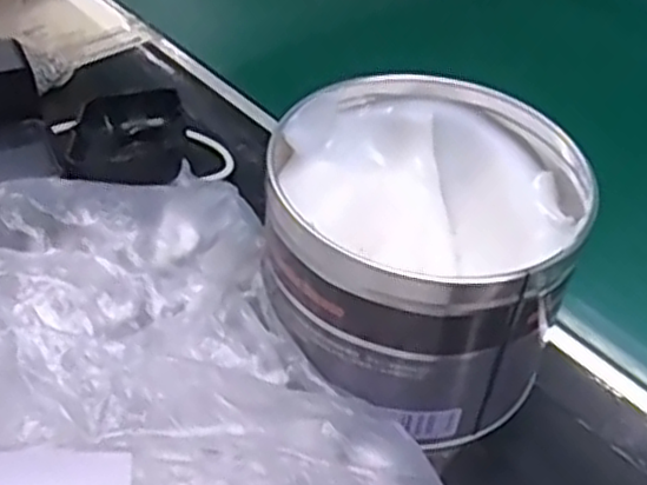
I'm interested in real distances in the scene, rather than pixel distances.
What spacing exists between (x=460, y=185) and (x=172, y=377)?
168 mm

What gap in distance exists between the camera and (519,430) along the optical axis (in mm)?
364

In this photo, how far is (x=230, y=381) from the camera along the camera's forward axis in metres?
0.287

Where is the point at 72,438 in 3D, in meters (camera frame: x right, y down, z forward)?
(-0.075, 0.059, 0.259)

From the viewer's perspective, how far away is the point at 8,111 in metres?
0.412

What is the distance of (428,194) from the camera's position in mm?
374

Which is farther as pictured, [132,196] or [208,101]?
[208,101]

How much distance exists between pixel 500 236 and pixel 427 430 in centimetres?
9.0

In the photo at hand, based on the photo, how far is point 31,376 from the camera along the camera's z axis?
10.87 inches

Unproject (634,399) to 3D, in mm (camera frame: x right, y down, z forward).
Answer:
(140, 71, 378)

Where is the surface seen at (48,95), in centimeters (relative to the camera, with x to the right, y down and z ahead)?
(-16.6, -8.9, 51.9)

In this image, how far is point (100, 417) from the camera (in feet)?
0.862

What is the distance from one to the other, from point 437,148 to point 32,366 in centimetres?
19.9

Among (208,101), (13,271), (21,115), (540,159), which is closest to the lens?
(13,271)

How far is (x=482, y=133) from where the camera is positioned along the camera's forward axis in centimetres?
37.6

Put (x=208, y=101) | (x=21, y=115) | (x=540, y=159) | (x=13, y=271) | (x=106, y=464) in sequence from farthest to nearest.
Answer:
(x=208, y=101) > (x=21, y=115) > (x=540, y=159) > (x=13, y=271) > (x=106, y=464)

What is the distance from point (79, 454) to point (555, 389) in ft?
0.705

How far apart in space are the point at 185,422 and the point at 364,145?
0.159 m

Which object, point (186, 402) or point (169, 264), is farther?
point (169, 264)

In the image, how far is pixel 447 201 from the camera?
1.271ft

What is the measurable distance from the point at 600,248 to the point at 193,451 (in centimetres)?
60.2

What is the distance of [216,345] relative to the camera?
31.5cm

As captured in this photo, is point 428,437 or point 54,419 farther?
point 428,437
